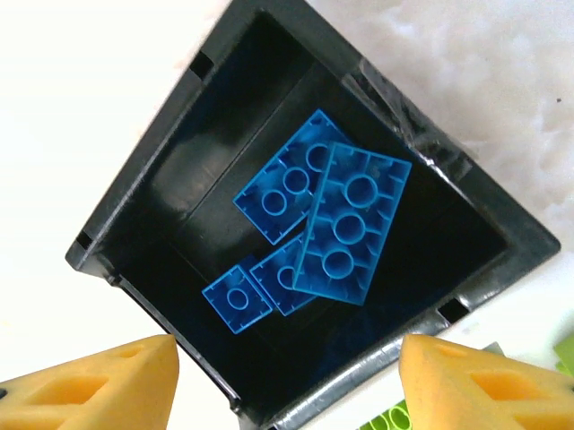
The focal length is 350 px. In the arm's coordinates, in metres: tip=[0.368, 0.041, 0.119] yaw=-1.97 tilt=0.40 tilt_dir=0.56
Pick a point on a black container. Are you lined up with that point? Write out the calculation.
Black container: at (161, 179)
Where the gripper would land: (335, 271)
Offset right in the picture ~ -0.070 m
Offset up in the picture ~ 0.039 m
Picture right, in the arm's axes = (cos(yaw), sin(yaw)) = (cos(-1.97), sin(-1.97)) = (-0.389, -0.921)
Picture up, in the arm's axes = (-sin(yaw), cos(yaw)) = (0.921, -0.389)
Move = offset right * picture right + offset up * picture up = -0.070 * (-0.389, -0.921) + 0.039 * (0.921, -0.389) = (0.063, 0.049) m
New position = tip + move = (0.368, 0.041) + (0.063, 0.049) = (0.431, 0.090) m
Length of the move = sqrt(0.063**2 + 0.049**2) = 0.080 m
Lined up (within 0.02 m)? 0.080 >= 0.02, so no
